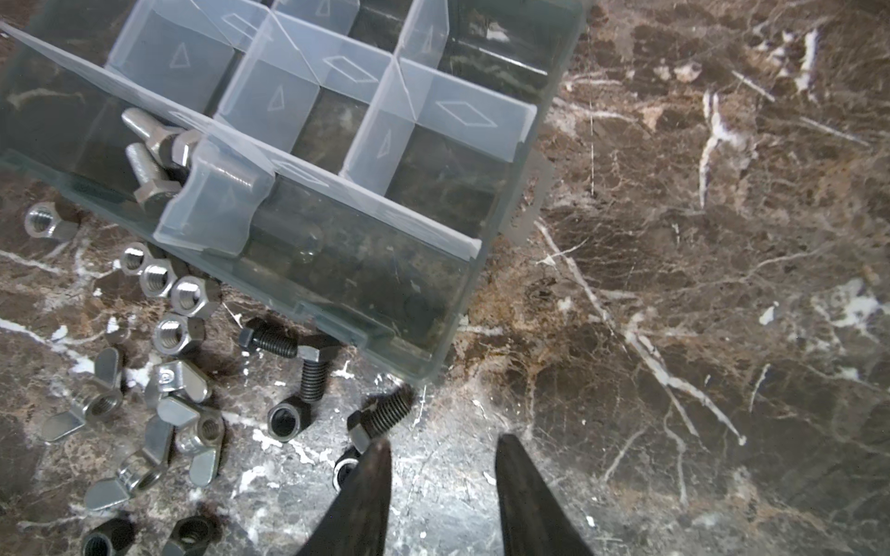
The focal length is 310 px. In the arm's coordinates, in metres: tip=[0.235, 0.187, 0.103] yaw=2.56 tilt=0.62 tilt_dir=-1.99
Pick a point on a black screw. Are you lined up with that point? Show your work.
Black screw: pixel (381, 418)
Spot straight below the gripper: (459, 389)
Gap right in the image ≈ -0.043 m
Gap up in the image ≈ -0.013 m
Image right, in the arm's axes = (cos(yaw), sin(yaw)) = (cos(2.56), sin(2.56)) = (-0.836, 0.549)
Image up, in the arm's axes = (-sin(yaw), cos(yaw)) = (-0.549, -0.836)
Move = gap right · image right + gap up · image up = -0.043 · (-0.836, 0.549) + (-0.013) · (-0.549, -0.836) = (0.043, -0.013) m
Goal = tip + move = (0.235, 0.187) + (0.043, -0.013) = (0.278, 0.174) m
Length of the move = √(0.043² + (-0.013)²) = 0.045 m
Lined up (within 0.02 m)? 0.045 ≥ 0.02, so no
